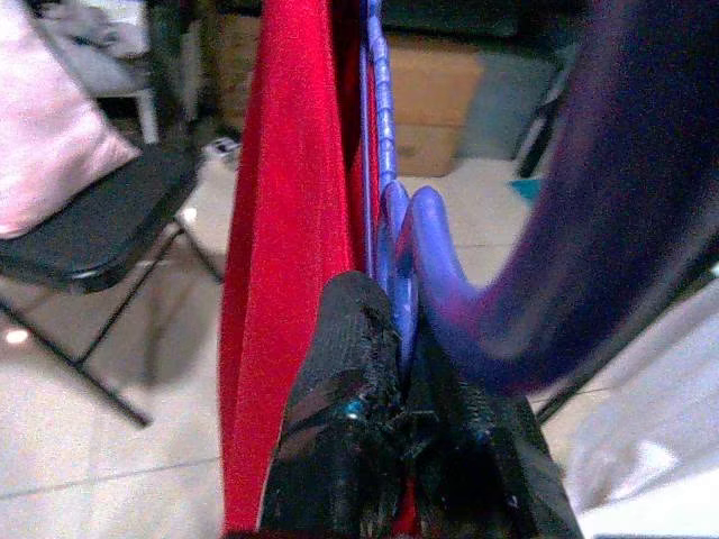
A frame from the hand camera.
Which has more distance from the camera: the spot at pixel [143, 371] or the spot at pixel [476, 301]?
the spot at pixel [143, 371]
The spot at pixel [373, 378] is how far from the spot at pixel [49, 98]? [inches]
32.5 in
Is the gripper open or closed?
Closed, or nearly so.
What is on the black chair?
A pink cushion is on the black chair.
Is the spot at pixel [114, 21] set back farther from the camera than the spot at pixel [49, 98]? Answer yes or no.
yes
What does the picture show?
A black gripper is at a purple-blue plastic hanger beside hanging red fabric, with a folding chair and boxes on a tiled floor behind.
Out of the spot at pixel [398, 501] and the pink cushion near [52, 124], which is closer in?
the spot at pixel [398, 501]
